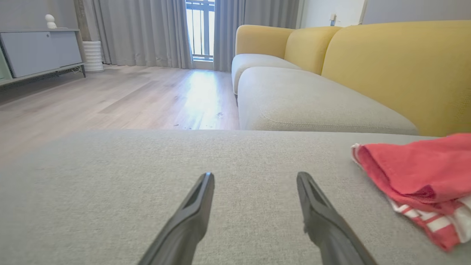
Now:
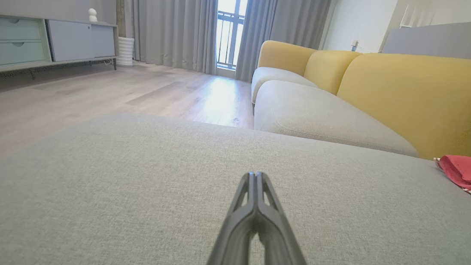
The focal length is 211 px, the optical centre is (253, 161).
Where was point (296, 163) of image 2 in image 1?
[290, 172]
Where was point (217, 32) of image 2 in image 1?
[188, 23]
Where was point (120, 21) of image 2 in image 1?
[82, 24]
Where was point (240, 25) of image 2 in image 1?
[211, 12]
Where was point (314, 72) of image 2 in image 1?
[294, 53]
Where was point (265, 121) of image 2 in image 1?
[249, 114]
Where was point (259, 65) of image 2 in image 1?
[237, 53]
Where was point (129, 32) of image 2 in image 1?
[93, 35]
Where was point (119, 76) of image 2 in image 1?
[90, 84]
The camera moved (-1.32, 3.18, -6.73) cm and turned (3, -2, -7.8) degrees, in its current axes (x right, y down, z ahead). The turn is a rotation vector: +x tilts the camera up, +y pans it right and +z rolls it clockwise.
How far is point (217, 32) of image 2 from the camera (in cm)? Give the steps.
In image 1: (188, 23)
Lens distortion: small
Without the rotation = (188, 23) rotated by (-3, 2, 7.8) degrees = (216, 33)
Shift in x = 216 − 217 = -1 px, too small to triangulate
Estimated depth ≈ 334.0 cm
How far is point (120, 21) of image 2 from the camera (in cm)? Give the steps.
In image 1: (82, 24)
Lens distortion: too large to triangulate
Estimated depth ≈ 264.2 cm
